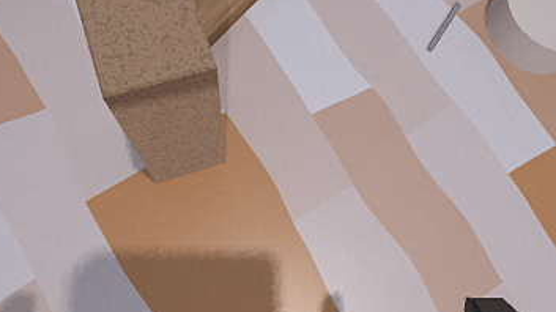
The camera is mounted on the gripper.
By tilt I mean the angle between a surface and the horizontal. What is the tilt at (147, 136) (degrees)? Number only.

90

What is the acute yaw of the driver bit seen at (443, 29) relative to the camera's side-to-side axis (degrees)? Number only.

56

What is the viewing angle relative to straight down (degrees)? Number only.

17

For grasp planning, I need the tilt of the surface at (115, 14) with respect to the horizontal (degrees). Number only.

0

